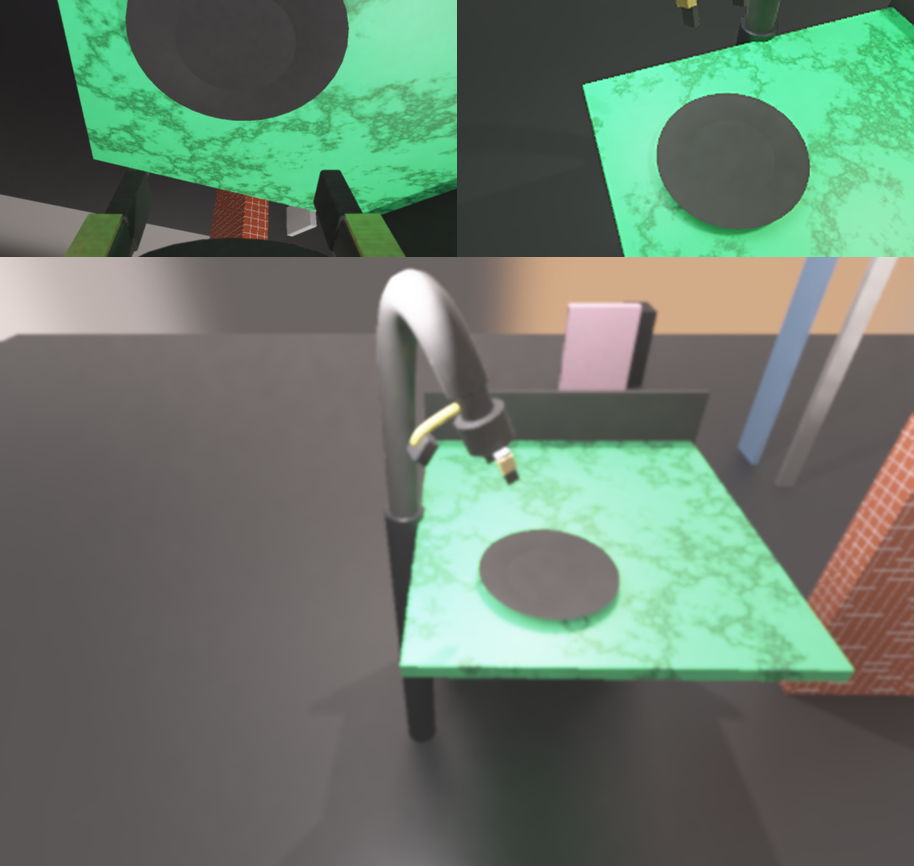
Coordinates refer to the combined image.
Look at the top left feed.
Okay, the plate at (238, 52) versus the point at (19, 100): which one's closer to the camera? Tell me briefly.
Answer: The plate at (238, 52), by the look of it.
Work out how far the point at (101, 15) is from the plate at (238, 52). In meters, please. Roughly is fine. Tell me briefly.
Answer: Straight line: 0.18 m.
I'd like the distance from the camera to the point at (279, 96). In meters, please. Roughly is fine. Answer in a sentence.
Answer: It's about 0.39 m away.
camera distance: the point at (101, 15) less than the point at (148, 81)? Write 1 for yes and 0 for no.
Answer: 1
